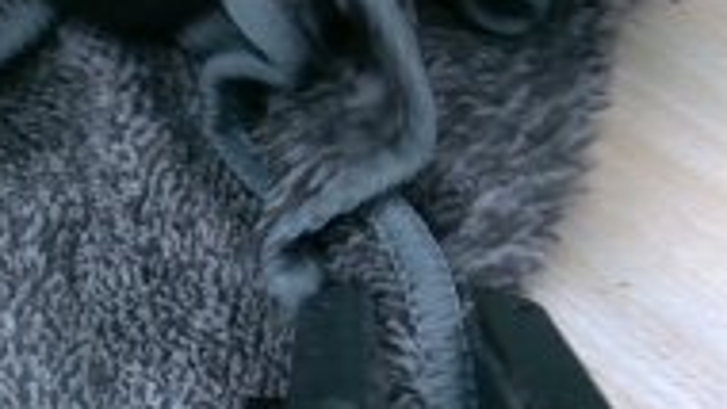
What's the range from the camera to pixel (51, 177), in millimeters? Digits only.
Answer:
111
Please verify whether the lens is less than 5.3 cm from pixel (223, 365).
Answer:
No
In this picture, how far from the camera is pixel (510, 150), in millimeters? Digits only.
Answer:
106
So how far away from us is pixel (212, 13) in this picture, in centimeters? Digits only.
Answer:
10.7
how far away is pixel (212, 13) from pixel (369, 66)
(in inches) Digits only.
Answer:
0.9
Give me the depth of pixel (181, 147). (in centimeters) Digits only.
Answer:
10.9
